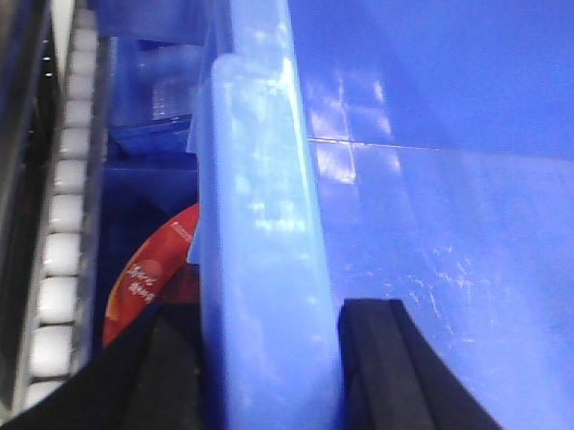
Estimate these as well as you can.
distance from camera to the blue bin at x=451, y=191: 340mm
more distant of the point at x=80, y=319 / the point at x=415, y=106: the point at x=80, y=319
the point at x=70, y=282 z-depth: 398mm
the point at x=221, y=317 distance from viewpoint: 91mm
farther object (the point at x=356, y=236 | the point at x=68, y=368): the point at x=68, y=368
the point at x=502, y=389 depth: 293mm
